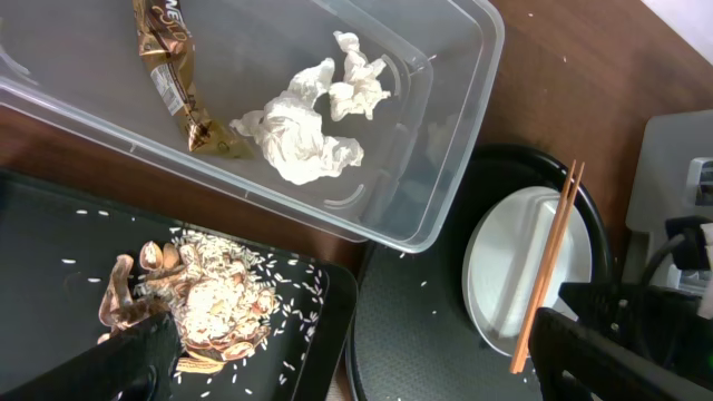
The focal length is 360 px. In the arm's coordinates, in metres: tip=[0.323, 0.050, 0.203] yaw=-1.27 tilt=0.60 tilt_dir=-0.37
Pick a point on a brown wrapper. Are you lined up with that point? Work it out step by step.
Brown wrapper: at (167, 49)
Spot straight below the gripper: (252, 243)
Gap right in the image ≈ -0.060 m
Gap up in the image ≈ 0.132 m
Image right, in the arm's axes = (cos(yaw), sin(yaw)) = (cos(-1.27), sin(-1.27)) = (0.296, -0.955)
Image up, in the arm's axes = (-sin(yaw), cos(yaw)) = (0.955, 0.296)
Move = gap right * image right + gap up * image up = -0.060 * (0.296, -0.955) + 0.132 * (0.955, 0.296) = (0.108, 0.096) m
Goal = tip + move = (0.323, 0.050) + (0.108, 0.096) = (0.431, 0.146) m
Distance to move = sqrt(0.108^2 + 0.096^2) = 0.144 m
Lined up (within 0.02 m)? 0.144 >= 0.02, so no
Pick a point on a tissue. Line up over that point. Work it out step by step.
Tissue: at (308, 155)
Spot straight below the gripper: (252, 243)
Gap right in the image ≈ 0.034 m
Gap up in the image ≈ 0.068 m
Image right, in the arm's axes = (cos(yaw), sin(yaw)) = (cos(-1.27), sin(-1.27)) = (0.296, -0.955)
Image up, in the arm's axes = (-sin(yaw), cos(yaw)) = (0.955, 0.296)
Move = gap right * image right + gap up * image up = 0.034 * (0.296, -0.955) + 0.068 * (0.955, 0.296) = (0.075, -0.012) m
Goal = tip + move = (0.323, 0.050) + (0.075, -0.012) = (0.398, 0.038) m
Distance to move = sqrt(0.075^2 + (-0.012)^2) = 0.076 m
Lined up before the move (within 0.02 m)? 0.076 >= 0.02, so no
